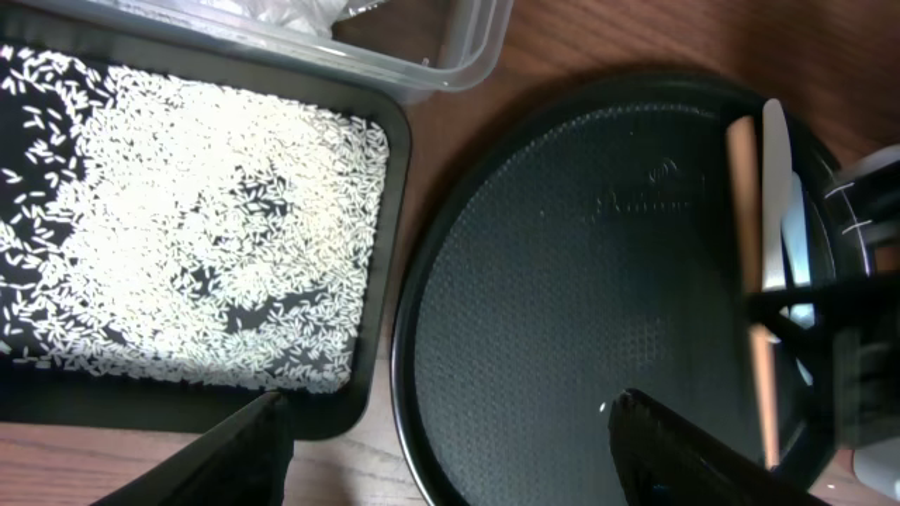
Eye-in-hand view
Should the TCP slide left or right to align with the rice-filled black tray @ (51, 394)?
Left
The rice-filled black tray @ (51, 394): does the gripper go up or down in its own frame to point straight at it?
Down
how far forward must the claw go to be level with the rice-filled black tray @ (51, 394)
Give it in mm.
110 millimetres
